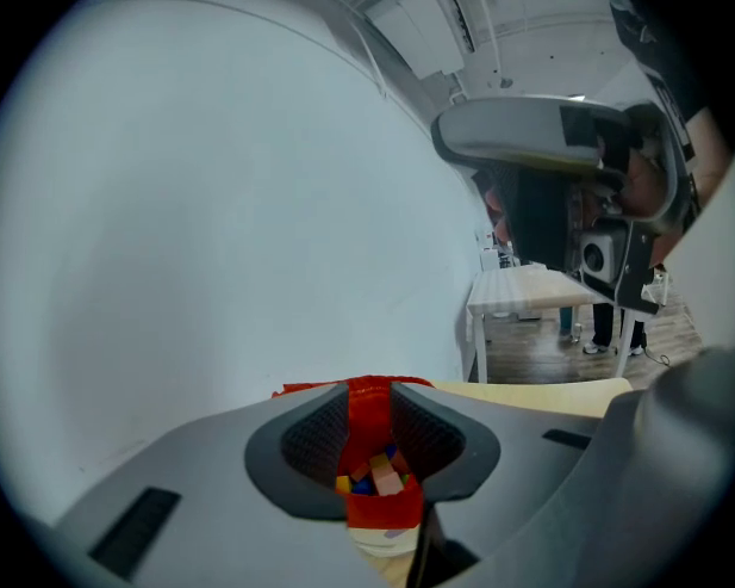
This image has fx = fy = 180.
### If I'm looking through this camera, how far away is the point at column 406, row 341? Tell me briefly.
Maybe 58.3 cm.

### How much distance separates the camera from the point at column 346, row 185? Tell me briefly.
44.3 cm.

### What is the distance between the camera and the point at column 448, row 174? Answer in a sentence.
I'd say 164.7 cm.

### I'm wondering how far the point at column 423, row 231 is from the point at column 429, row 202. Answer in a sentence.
I get 30.1 cm.

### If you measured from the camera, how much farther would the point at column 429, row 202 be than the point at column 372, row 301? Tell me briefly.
About 48.6 cm.

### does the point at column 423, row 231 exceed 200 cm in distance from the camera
no

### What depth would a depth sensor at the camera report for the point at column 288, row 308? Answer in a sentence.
The camera is 30.2 cm from the point at column 288, row 308.

